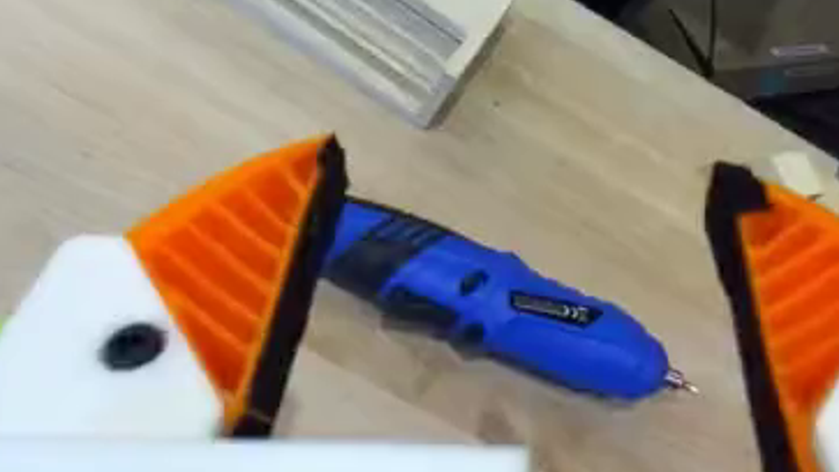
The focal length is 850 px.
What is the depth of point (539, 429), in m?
0.43
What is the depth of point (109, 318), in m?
0.12
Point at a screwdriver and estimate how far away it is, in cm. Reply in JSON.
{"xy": [458, 288], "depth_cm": 40.7}
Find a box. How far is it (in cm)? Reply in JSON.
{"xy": [803, 45], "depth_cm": 202.7}
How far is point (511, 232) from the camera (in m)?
0.48
